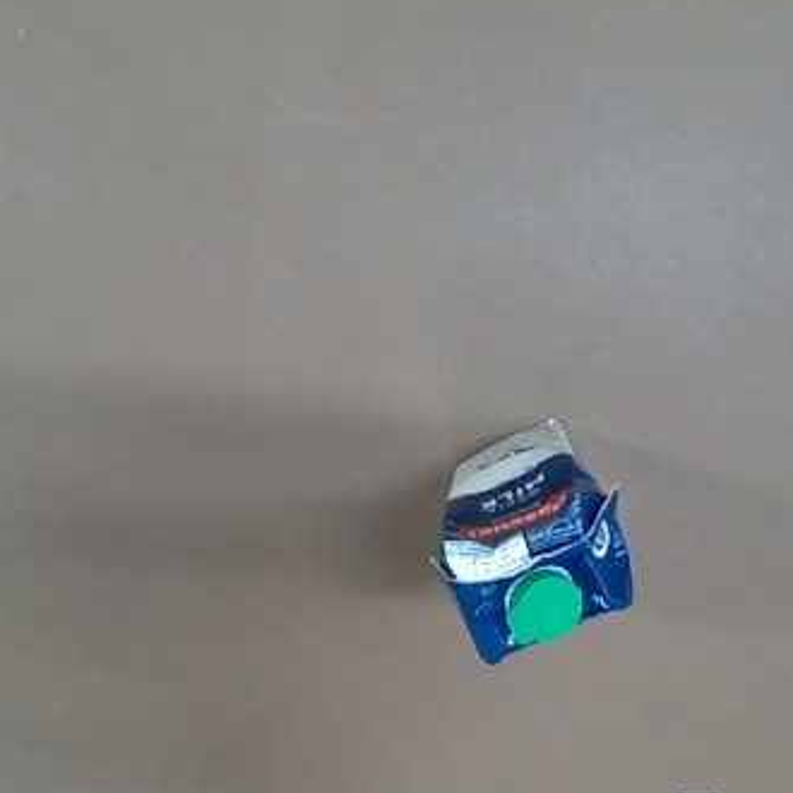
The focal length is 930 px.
How wide must the gripper open to fit around the green cap? (Unit: cm)
=> 3.2 centimeters
